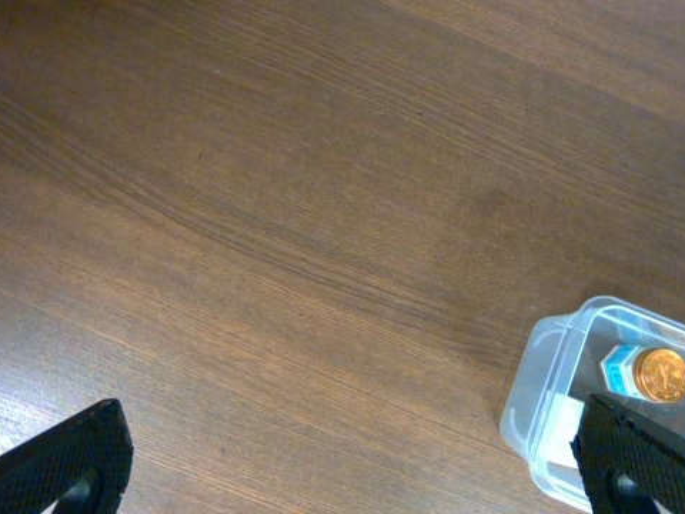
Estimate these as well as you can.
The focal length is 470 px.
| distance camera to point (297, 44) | 42.8 cm |
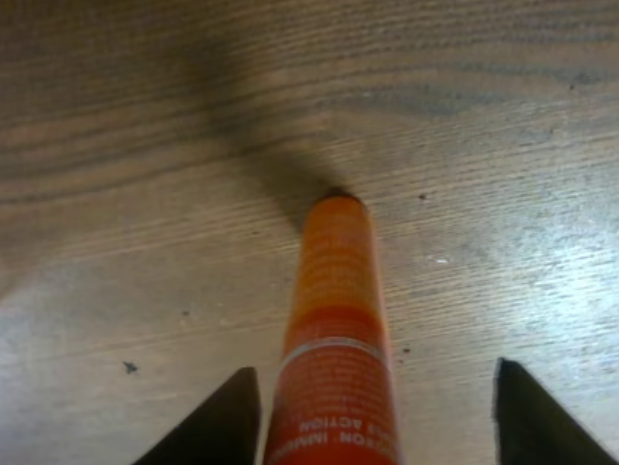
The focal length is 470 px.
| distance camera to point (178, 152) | 18.0 cm |
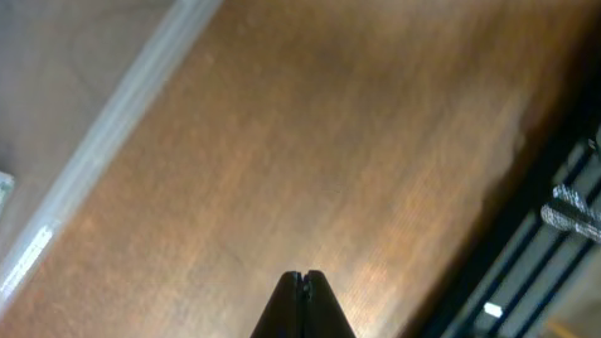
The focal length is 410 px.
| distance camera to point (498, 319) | 25.3 cm |
